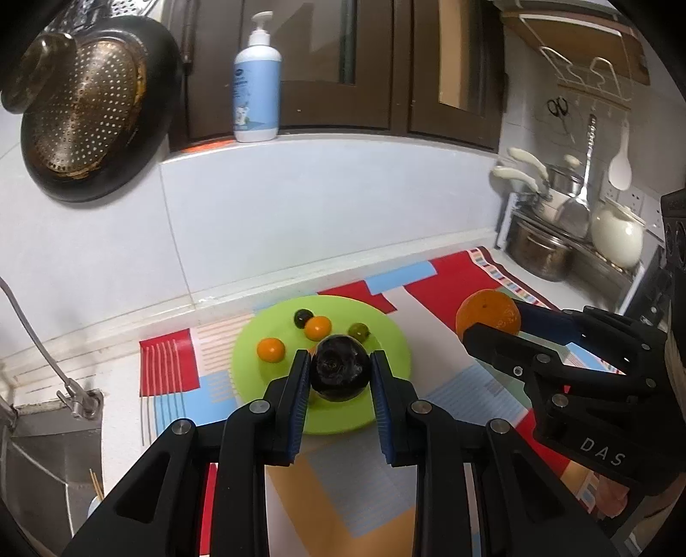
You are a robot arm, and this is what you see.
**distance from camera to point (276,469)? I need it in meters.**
Somewhere near 0.205 meters.

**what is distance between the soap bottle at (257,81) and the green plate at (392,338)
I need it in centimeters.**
36.7 centimeters

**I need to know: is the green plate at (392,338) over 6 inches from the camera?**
Yep

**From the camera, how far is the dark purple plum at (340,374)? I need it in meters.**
It's 0.107 meters away.

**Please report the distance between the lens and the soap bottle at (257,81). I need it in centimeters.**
Somewhere near 22.5 centimeters.

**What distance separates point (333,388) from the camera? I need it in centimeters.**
That's 10.6 centimeters.

